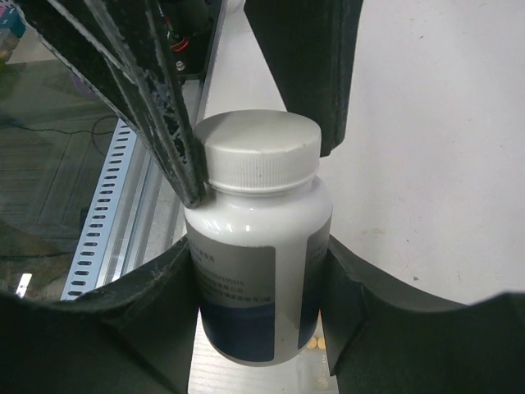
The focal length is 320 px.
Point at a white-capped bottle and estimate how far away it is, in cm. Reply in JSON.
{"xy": [259, 230], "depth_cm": 9.0}
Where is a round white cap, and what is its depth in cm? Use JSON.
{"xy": [259, 151], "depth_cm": 8.3}
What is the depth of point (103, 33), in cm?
7.1
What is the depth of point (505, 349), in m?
0.037
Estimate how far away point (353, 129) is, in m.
0.360
